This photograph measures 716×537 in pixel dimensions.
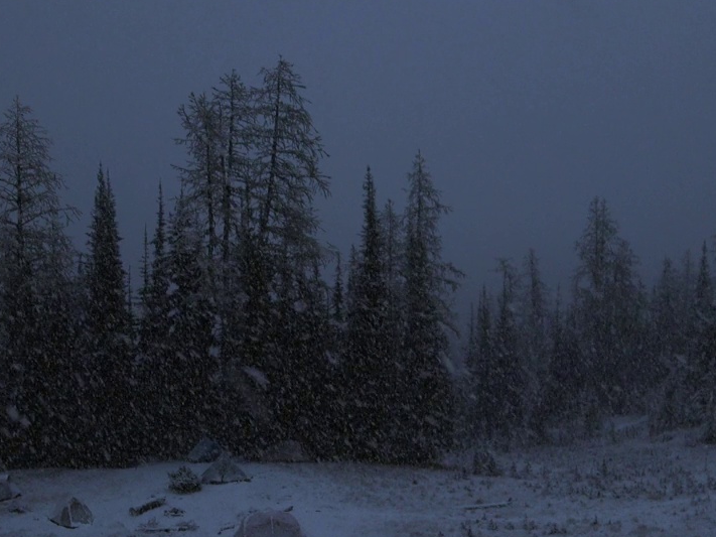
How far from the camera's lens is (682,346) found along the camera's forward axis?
48.8 meters

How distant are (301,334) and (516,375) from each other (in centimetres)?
2118

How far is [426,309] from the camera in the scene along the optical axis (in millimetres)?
27010

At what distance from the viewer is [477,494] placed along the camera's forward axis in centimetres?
2080

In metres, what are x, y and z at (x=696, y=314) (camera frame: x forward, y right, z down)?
(34.45, 17.94, 2.46)

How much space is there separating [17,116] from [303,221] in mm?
11397

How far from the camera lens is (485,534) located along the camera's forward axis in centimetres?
1640

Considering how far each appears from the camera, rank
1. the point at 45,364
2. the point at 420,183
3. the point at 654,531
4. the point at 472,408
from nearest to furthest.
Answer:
the point at 654,531 → the point at 45,364 → the point at 420,183 → the point at 472,408

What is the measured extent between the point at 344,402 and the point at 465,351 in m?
26.6

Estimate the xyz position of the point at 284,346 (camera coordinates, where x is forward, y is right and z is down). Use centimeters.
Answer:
(2517, -284, 299)

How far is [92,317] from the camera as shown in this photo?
2471 centimetres

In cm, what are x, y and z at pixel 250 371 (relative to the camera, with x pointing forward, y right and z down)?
(2477, -409, 390)

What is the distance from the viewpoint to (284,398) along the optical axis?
25199 mm

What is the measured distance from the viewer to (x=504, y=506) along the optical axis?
19298mm

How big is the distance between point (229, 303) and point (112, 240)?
5111 mm

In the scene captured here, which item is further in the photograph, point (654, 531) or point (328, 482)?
point (328, 482)

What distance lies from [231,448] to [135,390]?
168 inches

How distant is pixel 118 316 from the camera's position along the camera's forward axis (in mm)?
24749

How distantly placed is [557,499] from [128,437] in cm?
1546

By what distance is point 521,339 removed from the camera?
53.8 metres

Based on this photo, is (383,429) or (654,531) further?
(383,429)

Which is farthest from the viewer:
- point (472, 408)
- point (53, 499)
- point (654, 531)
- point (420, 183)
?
point (472, 408)

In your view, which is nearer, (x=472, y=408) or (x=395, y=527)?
(x=395, y=527)
